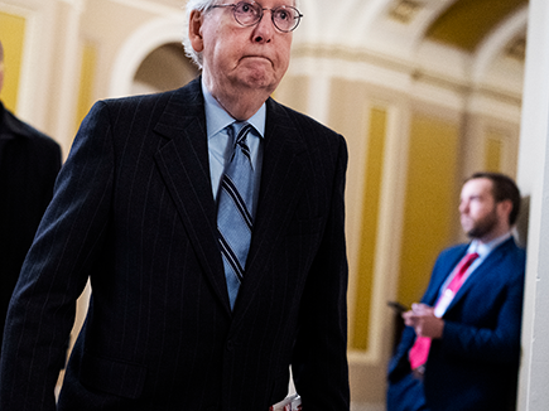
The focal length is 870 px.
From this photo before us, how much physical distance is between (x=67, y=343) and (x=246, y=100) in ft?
1.94

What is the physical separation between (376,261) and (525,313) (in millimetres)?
6238

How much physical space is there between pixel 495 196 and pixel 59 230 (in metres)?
2.29

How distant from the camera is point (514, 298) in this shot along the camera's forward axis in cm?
332

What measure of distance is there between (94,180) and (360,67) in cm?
774

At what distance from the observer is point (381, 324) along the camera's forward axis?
9.30 metres

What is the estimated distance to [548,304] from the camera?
6.49 feet

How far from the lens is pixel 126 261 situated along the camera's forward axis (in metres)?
1.61

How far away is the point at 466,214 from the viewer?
362 centimetres

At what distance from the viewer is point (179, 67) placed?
33.5 ft

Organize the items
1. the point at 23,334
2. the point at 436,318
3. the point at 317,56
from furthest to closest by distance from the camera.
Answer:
the point at 317,56
the point at 436,318
the point at 23,334

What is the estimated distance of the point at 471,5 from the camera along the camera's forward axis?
955 cm

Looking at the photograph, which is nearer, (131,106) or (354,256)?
(131,106)

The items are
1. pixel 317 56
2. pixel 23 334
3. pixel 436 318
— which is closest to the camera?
pixel 23 334

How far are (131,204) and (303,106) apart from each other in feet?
24.8

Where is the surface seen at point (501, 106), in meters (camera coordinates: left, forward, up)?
(-2.70, 10.50, 1.18)

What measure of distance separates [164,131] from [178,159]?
0.21ft

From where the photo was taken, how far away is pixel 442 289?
12.4 feet

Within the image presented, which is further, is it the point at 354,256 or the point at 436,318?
the point at 354,256

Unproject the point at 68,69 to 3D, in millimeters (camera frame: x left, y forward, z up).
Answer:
(1731, 7254, 1142)

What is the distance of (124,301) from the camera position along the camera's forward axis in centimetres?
160

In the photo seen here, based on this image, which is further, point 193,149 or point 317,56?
point 317,56

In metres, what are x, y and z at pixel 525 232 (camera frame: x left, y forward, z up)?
(-1.00, 3.49, -0.11)
